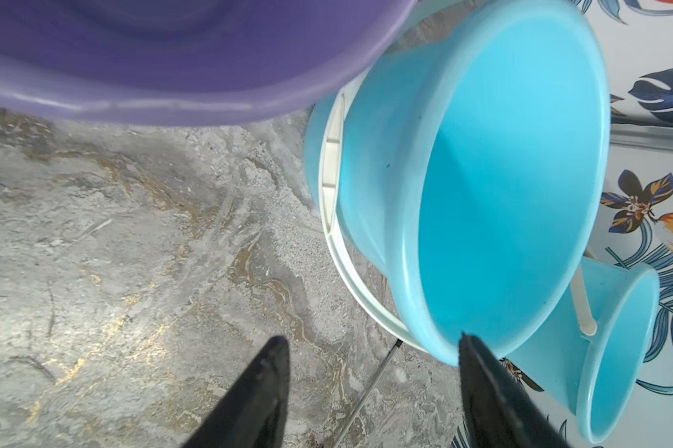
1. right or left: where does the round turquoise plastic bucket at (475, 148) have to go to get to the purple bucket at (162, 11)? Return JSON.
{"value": "left"}
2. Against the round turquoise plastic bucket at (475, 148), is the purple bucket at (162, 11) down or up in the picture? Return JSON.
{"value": "up"}
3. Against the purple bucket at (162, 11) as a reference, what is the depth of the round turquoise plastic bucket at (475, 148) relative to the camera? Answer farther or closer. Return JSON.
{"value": "farther"}
